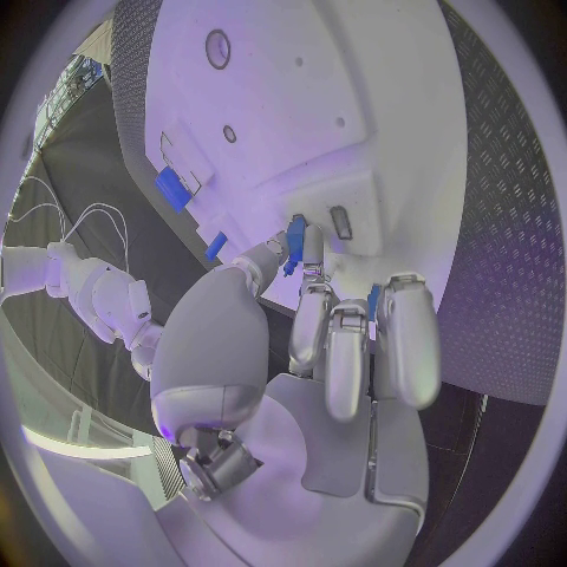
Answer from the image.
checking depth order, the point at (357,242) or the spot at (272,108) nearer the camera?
spot at (272,108)

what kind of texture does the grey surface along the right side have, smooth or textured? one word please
textured

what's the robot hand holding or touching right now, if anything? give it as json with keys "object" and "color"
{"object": "small peg-like piece", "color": "blue"}

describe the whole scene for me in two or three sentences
a pale robot hand with jointed metallic fingers reaches toward a smooth white panel that has a few small blue pieces on it. another white robot arm with thin cables is visible on the left, with dark fabric behind it. the view is round and fisheye-like, with a purplish tint.

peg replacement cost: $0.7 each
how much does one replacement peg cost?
$0.7 each

